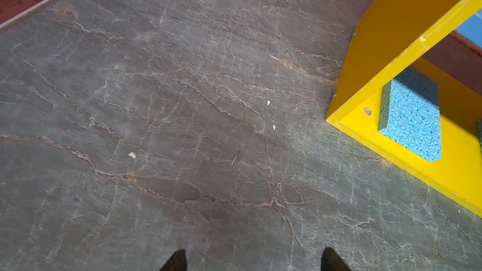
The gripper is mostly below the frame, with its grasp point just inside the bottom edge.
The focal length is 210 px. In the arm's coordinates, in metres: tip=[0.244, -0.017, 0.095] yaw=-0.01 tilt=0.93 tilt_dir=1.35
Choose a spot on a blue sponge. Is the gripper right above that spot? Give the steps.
Blue sponge: at (410, 119)
Going straight down, the gripper lands at: (221, 255)
Offset right in the image: about 0.216 m
Offset up in the image: about 0.134 m
Image right, in the arm's axes = (cos(yaw), sin(yaw)) = (cos(-0.01), sin(-0.01)) = (1.000, -0.010)
Image up, in the arm's axes = (-sin(yaw), cos(yaw)) = (0.010, 1.000)
Move = offset right * image right + offset up * image up = 0.216 * (1.000, -0.010) + 0.134 * (0.010, 1.000) = (0.217, 0.132) m
New position = tip + move = (0.244, -0.017) + (0.217, 0.132) = (0.461, 0.115) m
Distance to move = sqrt(0.217^2 + 0.132^2) = 0.254 m
Lined up (within 0.02 m)? 0.254 >= 0.02, so no
